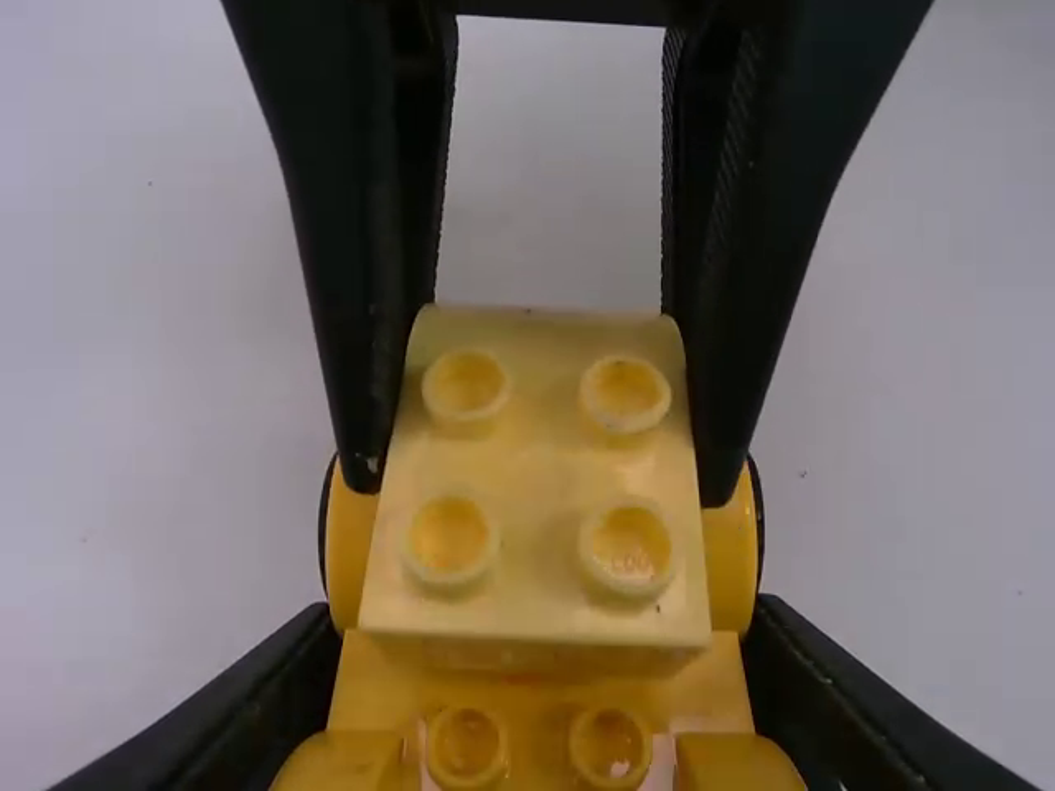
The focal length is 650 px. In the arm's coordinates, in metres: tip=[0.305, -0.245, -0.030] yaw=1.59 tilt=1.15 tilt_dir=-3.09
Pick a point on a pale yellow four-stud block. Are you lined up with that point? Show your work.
Pale yellow four-stud block: at (538, 478)
Where the gripper would land if lowered straight down: (544, 635)
Error right in the image ≈ 0.002 m
Error up in the image ≈ 0.005 m
Image right, in the arm's axes = (cos(yaw), sin(yaw)) = (cos(1.59), sin(1.59)) = (-0.019, 1.000)
Image up, in the arm's axes = (-sin(yaw), cos(yaw)) = (-1.000, -0.019)
Move = error right * image right + error up * image up = 0.002 * (-0.019, 1.000) + 0.005 * (-1.000, -0.019) = (-0.005, 0.002) m
New position = tip + move = (0.305, -0.245) + (-0.005, 0.002) = (0.300, -0.243) m
Length of the move = sqrt((-0.005)^2 + 0.002^2) = 0.005 m
Lined up (within 0.02 m)? 0.005 < 0.02, so yes
